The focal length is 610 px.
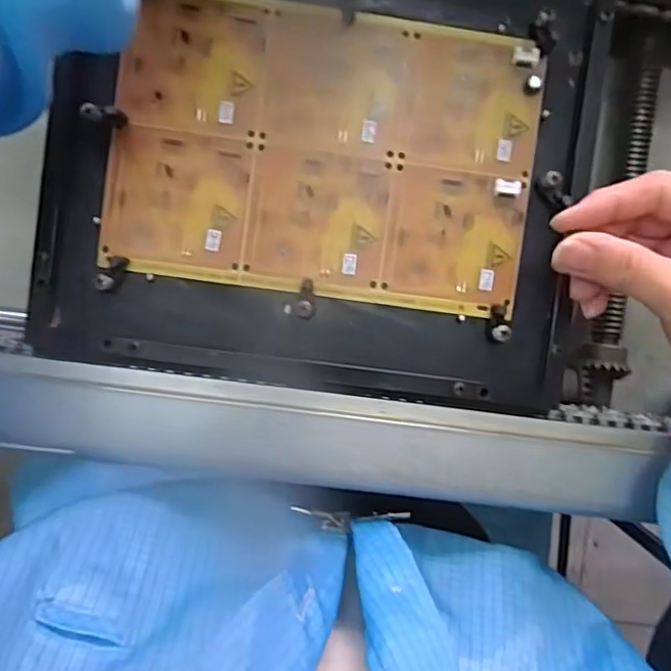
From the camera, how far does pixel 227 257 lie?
0.311 meters

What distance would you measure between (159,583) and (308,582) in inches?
2.68

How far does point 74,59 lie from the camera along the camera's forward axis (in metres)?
0.299

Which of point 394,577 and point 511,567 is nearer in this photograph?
point 394,577

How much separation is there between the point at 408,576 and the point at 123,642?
12.8 cm

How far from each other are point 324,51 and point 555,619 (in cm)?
31.2

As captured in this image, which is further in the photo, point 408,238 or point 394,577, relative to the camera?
point 408,238

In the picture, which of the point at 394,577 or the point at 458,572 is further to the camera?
the point at 458,572

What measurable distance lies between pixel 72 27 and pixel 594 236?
21.3cm

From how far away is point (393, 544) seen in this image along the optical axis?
0.301 m

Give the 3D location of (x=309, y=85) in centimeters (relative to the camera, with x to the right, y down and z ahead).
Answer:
(-1.3, -12.6, 30.8)

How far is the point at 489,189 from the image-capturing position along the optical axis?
315 millimetres

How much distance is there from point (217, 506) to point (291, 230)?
0.503ft

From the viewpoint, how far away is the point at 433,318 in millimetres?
319

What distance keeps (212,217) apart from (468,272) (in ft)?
0.441

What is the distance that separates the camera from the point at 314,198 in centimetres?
31.0

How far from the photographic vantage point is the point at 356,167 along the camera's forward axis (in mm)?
311

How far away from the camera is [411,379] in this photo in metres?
0.320

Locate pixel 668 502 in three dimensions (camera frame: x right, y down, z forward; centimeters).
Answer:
(15.7, 7.9, 28.4)

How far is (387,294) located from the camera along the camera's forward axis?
1.034 ft

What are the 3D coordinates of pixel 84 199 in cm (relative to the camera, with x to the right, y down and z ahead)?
(-12.4, -6.7, 30.3)
